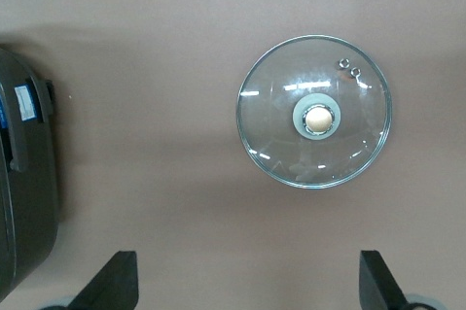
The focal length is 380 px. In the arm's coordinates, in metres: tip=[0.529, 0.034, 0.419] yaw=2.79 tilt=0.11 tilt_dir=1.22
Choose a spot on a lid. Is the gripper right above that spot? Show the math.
Lid: pixel (314, 108)
Spot straight below the gripper: (266, 101)
Gap right in the picture ~ 0.068 m
Gap up in the picture ~ -0.004 m
Picture right, in the arm's axes = (cos(yaw), sin(yaw)) = (cos(2.79), sin(2.79)) = (-0.939, 0.344)
Picture up, in the arm's axes = (-sin(yaw), cos(yaw)) = (-0.344, -0.939)
Move = gap right * picture right + gap up * picture up = 0.068 * (-0.939, 0.344) + (-0.004) * (-0.344, -0.939) = (-0.062, 0.027) m
New position = tip + move = (0.529, 0.034) + (-0.062, 0.027) = (0.467, 0.061) m
Length of the move = sqrt((-0.062)**2 + 0.027**2) = 0.068 m
Lined up (within 0.02 m)? 0.068 >= 0.02, so no
